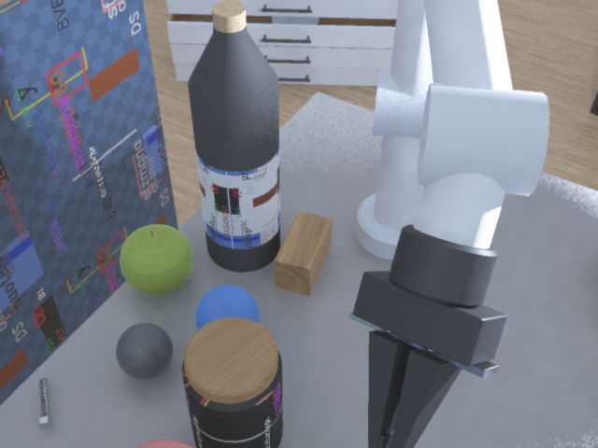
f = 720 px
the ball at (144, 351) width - 5.5 cm
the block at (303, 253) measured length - 9.3 cm
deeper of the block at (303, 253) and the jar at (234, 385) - the block
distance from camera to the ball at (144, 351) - 69.3 cm
